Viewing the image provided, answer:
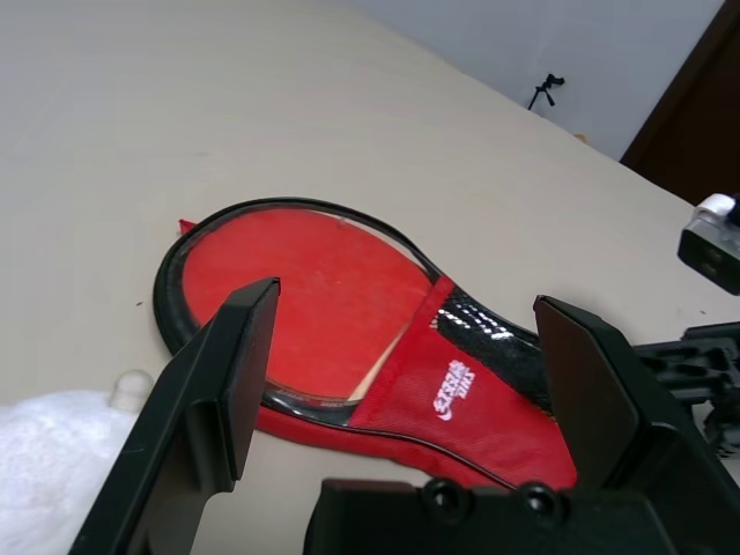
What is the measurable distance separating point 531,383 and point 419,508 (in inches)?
9.10

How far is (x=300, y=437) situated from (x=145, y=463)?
16.5cm

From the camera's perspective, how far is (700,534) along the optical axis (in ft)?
0.235

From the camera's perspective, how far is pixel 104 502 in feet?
0.198

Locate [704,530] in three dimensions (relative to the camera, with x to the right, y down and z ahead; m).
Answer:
(0.052, 0.039, 0.071)

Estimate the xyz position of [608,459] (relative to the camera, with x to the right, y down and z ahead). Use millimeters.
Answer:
(46, 34, 87)

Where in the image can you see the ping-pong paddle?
(313, 295)

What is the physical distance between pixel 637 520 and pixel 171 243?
0.279 meters

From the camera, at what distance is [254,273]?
28.2 cm

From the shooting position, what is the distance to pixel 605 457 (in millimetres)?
88

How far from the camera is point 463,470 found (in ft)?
0.749

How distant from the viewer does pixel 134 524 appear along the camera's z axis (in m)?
0.059

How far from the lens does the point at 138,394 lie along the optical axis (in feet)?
0.685

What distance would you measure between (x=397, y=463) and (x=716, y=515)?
17.6 cm

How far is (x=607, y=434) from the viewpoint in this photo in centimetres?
8.8
